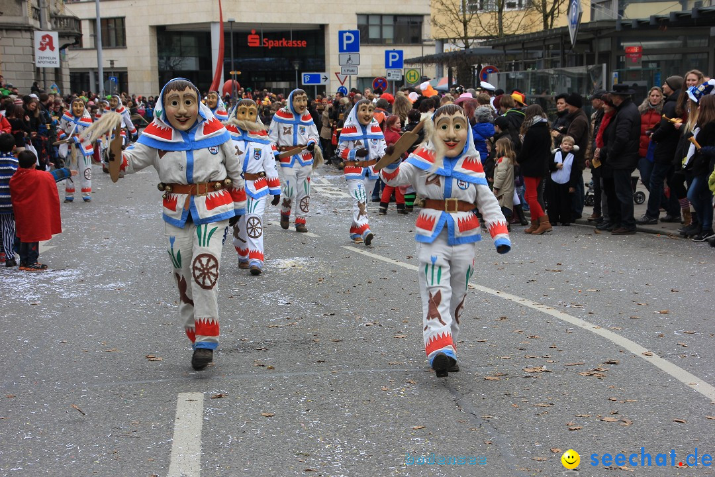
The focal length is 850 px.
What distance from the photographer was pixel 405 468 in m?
4.43

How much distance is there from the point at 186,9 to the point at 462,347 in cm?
6645

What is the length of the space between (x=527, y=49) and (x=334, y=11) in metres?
44.4

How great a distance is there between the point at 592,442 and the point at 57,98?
88.8 ft

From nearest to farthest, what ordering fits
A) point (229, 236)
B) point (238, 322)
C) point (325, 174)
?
point (238, 322) < point (229, 236) < point (325, 174)

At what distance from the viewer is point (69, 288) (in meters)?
9.39

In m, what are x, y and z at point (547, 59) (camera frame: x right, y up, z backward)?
(5.66, 5.31, -25.27)

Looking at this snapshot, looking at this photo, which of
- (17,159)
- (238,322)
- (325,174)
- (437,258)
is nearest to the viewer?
(437,258)

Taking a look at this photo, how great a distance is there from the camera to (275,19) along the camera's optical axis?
69.1 meters

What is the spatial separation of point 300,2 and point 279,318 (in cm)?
6451

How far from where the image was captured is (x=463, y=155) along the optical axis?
609 centimetres

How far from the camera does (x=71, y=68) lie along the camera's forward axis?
75688mm

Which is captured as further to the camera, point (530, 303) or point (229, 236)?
point (229, 236)

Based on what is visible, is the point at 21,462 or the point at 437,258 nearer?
the point at 21,462

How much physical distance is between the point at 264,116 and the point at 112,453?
93.0 feet

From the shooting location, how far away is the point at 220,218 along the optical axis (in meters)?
6.35

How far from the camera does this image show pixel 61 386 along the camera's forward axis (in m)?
5.92

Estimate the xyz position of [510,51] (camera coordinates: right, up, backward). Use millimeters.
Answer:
(5106, 6258, -28422)

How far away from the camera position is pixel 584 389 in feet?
18.5

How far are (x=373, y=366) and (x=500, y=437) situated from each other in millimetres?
1599

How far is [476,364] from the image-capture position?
20.7 ft

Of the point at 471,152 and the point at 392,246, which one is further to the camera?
the point at 392,246

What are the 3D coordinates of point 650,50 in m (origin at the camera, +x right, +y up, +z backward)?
(7.24, 4.66, -21.00)
